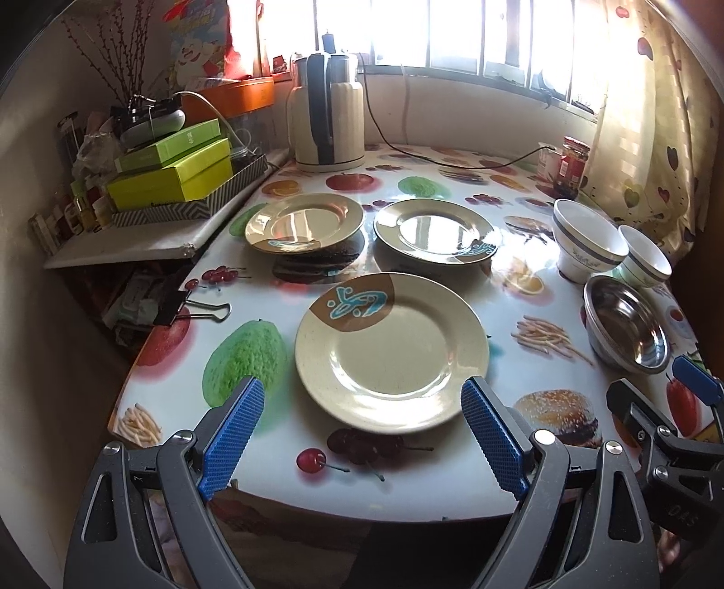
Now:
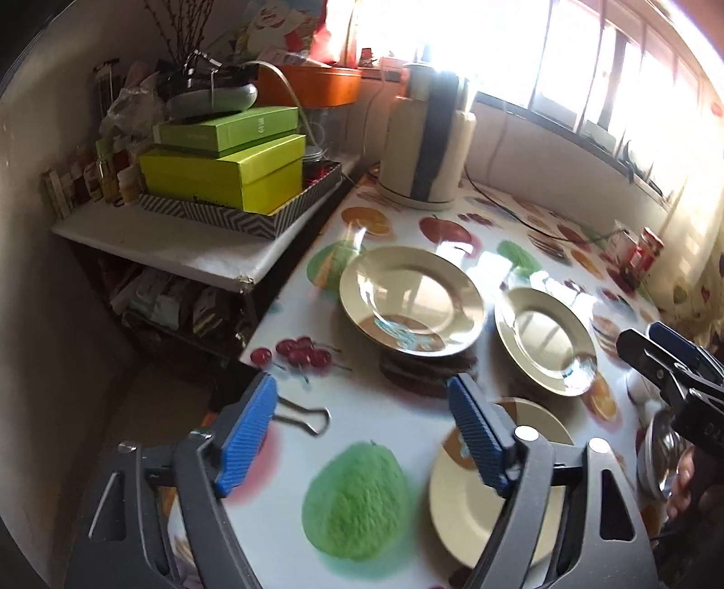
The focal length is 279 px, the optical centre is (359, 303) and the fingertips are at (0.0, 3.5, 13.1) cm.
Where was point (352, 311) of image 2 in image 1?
[251, 239]
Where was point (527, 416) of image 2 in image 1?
[404, 284]
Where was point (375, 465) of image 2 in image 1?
[259, 334]
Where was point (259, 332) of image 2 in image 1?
[192, 271]
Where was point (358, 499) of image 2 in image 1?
[244, 361]
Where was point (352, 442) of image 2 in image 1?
[245, 322]
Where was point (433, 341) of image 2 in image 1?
[312, 244]
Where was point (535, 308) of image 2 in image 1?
[427, 213]
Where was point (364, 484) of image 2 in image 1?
[250, 349]
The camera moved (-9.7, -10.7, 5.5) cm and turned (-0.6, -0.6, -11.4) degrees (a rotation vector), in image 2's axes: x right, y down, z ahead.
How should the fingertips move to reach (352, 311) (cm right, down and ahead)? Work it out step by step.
In image 1: (251, 239)
Lens distortion: too large to triangulate
Estimated depth: about 24.3 cm
Right of the camera = (x - centre x) * depth / focal length = (352 - 359) * 24.3 / 279 = -0.6 cm
Down from the camera = (y - centre y) * depth / focal length = (311 - 303) * 24.3 / 279 = 0.7 cm
Offset = (right, down, depth) - fingertips = (-0.6, 0.7, 24.3) - (0.0, 3.5, 13.1) = (-0.6, -2.8, 11.2) cm
If I closed now, would that point be between the fingertips? no
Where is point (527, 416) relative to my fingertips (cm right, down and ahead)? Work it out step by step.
In image 1: (404, 284)
Lens distortion: too large to triangulate
Estimated depth: about 19.2 cm
Right of the camera: about 14.3 cm
Down from the camera: about 9.6 cm
Offset = (right, down, depth) - fingertips = (14.3, 9.6, 19.2) - (0.0, 3.5, 13.1) = (14.3, 6.1, 6.1) cm
If I closed now, would that point be between the fingertips? no
